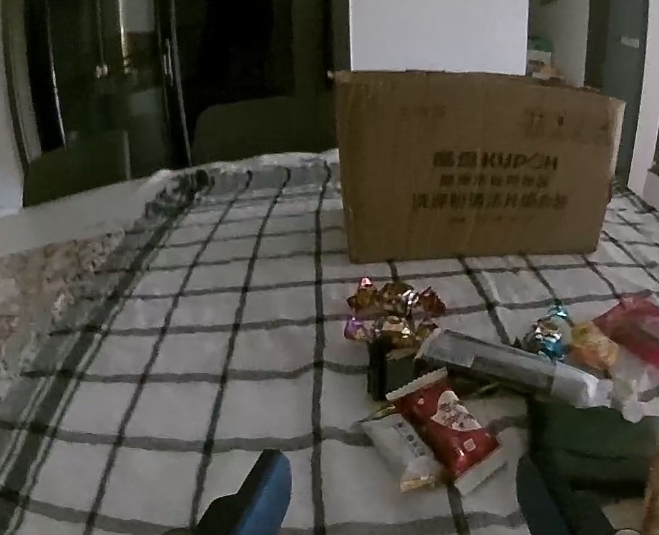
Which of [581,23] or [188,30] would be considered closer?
[188,30]

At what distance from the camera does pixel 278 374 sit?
248 mm

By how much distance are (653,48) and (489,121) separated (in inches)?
104.54

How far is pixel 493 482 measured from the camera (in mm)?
161

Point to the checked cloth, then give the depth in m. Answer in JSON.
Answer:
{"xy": [241, 319], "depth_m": 0.304}

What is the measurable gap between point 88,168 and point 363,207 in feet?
2.654

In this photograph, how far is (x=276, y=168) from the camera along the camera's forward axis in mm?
680

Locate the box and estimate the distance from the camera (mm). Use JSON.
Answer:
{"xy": [470, 167], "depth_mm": 311}

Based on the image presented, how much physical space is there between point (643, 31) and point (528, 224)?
2.831 m

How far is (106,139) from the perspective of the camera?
2.768 ft

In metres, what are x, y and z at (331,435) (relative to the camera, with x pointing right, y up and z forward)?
(0.000, -0.082, 0.201)

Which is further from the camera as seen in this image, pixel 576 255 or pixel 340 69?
pixel 340 69

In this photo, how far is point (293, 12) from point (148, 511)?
1696 mm

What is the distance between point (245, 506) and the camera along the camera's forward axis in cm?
8.2

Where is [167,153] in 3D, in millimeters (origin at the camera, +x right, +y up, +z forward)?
(-700, 507, 1710)

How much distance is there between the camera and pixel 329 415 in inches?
8.38

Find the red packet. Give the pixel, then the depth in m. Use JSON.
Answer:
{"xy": [451, 422], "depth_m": 0.178}

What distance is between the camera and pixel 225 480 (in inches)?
7.23

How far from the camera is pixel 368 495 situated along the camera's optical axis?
6.61 inches

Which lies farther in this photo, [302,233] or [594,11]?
[594,11]
